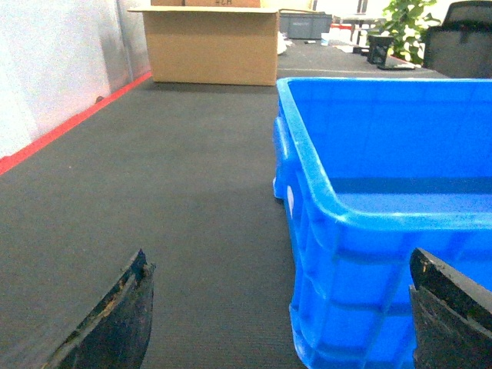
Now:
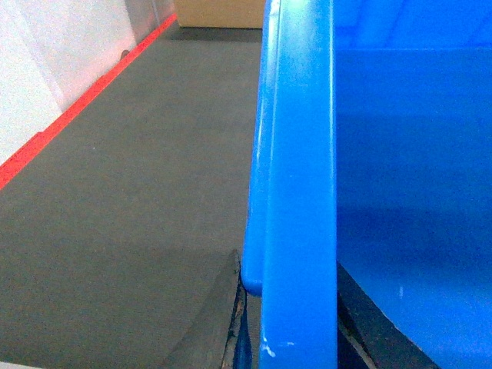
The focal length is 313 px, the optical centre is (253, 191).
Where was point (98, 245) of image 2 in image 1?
[77, 246]
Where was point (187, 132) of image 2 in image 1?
[168, 154]
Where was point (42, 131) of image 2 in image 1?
[10, 155]
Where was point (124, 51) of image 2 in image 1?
[99, 97]
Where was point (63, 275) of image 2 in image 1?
[34, 275]
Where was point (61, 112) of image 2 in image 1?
[32, 141]
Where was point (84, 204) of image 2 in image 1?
[59, 212]
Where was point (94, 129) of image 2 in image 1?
[69, 153]
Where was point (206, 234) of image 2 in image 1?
[197, 231]
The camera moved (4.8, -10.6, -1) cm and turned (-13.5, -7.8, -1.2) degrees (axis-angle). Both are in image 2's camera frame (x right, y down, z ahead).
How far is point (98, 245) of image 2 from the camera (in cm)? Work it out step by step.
In image 1: (77, 246)
Lens distortion: small
Without the rotation = (77, 246) rotated by (13.5, 7.8, 1.2) degrees = (131, 167)
Disparity in y = 167 - 245 = -78 px
Pixels from centre = 167 - 191 = -24 px
Depth = (focal length * move down - pixels from centre * move ahead) / disparity = (313 * (-10.6) - (-24) * (-1)) / (-78) = (-3317.8 - 24) / (-78) = -3341.8 / (-78) = 42.8 cm
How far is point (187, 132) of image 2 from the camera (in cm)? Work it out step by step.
In image 1: (168, 154)
Lens distortion: small
Without the rotation = (168, 154) rotated by (13.5, 7.8, 1.2) degrees = (211, 76)
Disparity in y = 76 - 132 = -56 px
Pixels from centre = 76 - 191 = -115 px
Depth = (focal length * move down - pixels from centre * move ahead) / disparity = (313 * (-10.6) - (-115) * (-1)) / (-56) = (-3317.8 - 115) / (-56) = -3432.8 / (-56) = 61.3 cm
